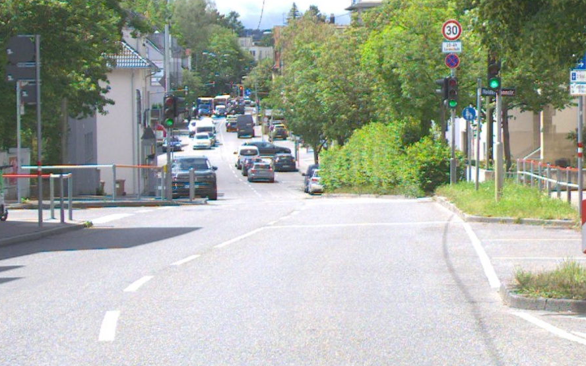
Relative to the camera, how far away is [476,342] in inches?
692

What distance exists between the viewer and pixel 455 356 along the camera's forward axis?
16.4 meters

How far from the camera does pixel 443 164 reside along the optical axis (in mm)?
66602

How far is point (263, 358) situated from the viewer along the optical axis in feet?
52.7

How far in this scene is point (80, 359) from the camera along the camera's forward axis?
1583 cm

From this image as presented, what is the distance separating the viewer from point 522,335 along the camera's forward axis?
1830 cm
